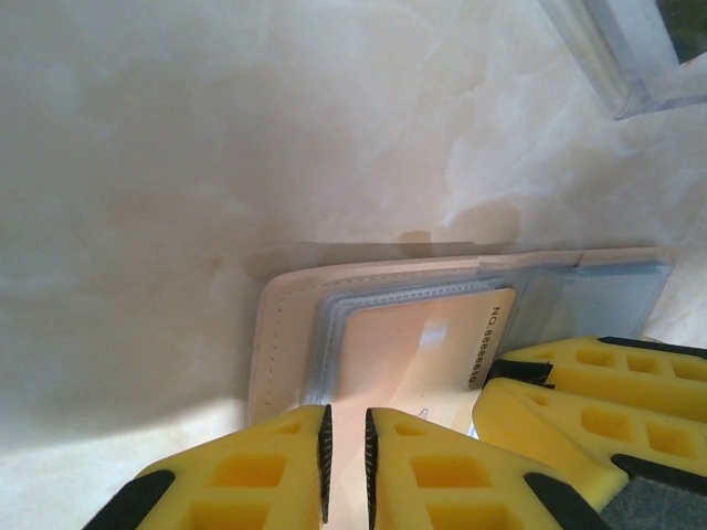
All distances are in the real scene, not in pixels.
The segment joining the spot at pixel [428, 167] and the spot at pixel [653, 414] has a length of 7.7 cm.
The distance between the lens and the spot at pixel [428, 167] is 9.5 cm.
From the lens, the spot at pixel [303, 311] is about 8.9 cm away.
The distance between the lens and the spot at pixel [334, 130] is 8.1 cm.
The image puts the spot at pixel [397, 378] at a depth of 10.8 cm.
